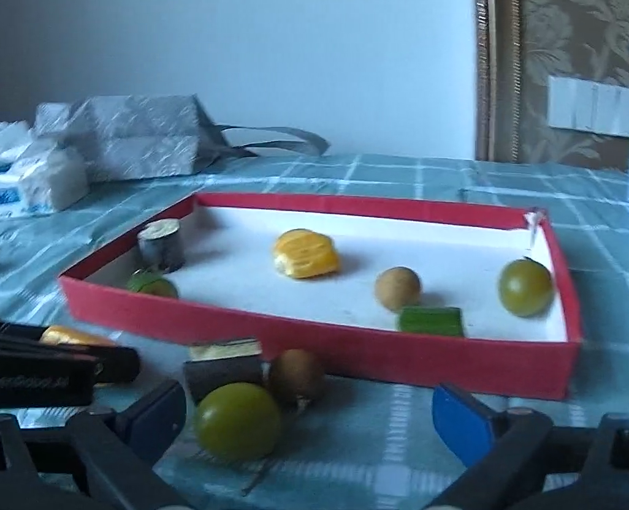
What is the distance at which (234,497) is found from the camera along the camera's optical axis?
0.517ft

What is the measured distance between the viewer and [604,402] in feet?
0.624

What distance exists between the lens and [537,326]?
252 mm

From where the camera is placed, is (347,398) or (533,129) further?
(533,129)

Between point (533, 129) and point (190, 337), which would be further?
point (533, 129)

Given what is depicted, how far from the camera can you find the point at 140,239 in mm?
341

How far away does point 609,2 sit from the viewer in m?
0.581

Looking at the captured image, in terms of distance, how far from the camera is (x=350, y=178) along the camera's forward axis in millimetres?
584

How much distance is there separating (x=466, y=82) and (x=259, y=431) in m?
0.738

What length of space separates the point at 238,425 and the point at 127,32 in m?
0.933

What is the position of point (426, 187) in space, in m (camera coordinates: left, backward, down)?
(-0.133, -0.530, -0.081)

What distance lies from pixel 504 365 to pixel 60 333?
222 millimetres

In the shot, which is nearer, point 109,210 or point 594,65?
point 109,210

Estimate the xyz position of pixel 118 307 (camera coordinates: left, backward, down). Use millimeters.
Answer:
(120, -261, 31)

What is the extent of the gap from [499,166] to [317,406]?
0.558 metres

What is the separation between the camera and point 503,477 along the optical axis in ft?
0.211

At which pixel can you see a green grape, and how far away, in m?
[238,419], 0.167 m

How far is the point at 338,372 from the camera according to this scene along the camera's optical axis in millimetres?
225

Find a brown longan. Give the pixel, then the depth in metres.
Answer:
[298, 373], 0.201 metres
